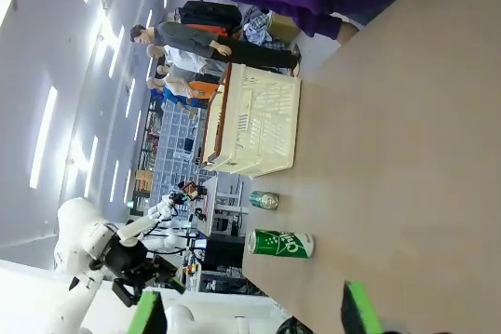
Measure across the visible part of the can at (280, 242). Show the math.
True span ≈ 4.9 cm
Opposite edges: (279, 256), (281, 232)
Span in pixels = √((281 - 279)² + (256 - 232)²) = 24 px
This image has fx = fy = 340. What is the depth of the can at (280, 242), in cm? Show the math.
Distance = focal length · true span / span in pixels = 340 · 4.9 / 24 = 69.4 cm
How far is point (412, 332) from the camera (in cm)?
34.4
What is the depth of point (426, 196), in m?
0.369
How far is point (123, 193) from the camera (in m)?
6.017
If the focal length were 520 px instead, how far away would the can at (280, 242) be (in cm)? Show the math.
Distance = focal length · true span / span in pixels = 520 · 4.9 / 24 = 106.2 cm
